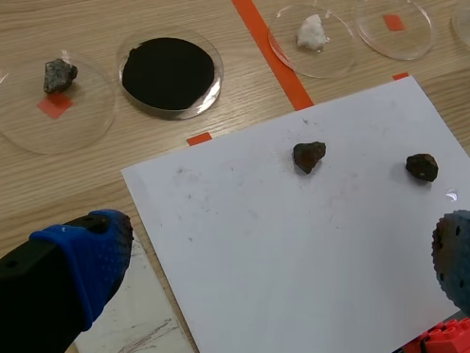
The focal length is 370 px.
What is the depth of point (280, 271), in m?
0.28
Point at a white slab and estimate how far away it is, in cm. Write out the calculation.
Location: (139, 343)
Endpoints: (76, 347), (169, 301)
Apparent size = √((169 − 76)² + (347 − 301)²) = 104 px
Real size ≈ 6.2 cm
Depth = focal length × real size / apparent size = 370 × 6.2 / 104 = 22.1 cm
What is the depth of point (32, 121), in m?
0.28
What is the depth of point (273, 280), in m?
0.28
